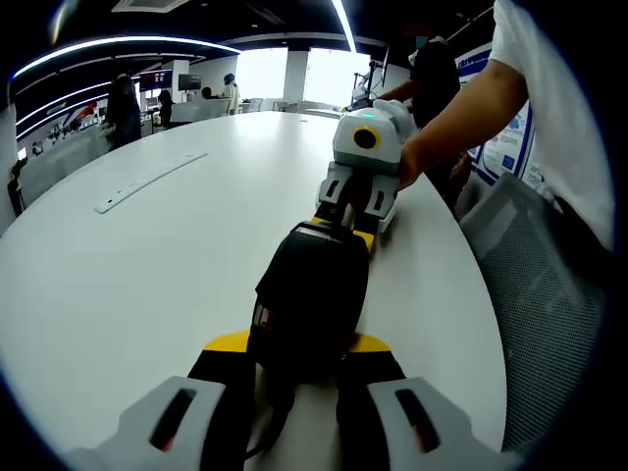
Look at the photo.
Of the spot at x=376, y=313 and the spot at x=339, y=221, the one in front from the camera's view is the spot at x=376, y=313.
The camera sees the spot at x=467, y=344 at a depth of 131 millimeters.
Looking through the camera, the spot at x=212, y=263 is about 177 millimeters away.
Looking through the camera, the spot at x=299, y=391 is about 105 millimeters away.
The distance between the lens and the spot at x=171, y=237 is 195 millimeters.
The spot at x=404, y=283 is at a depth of 189 millimeters.
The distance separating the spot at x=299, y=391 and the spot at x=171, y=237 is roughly 196 millimeters.
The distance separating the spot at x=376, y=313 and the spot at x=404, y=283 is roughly 54 millimeters.
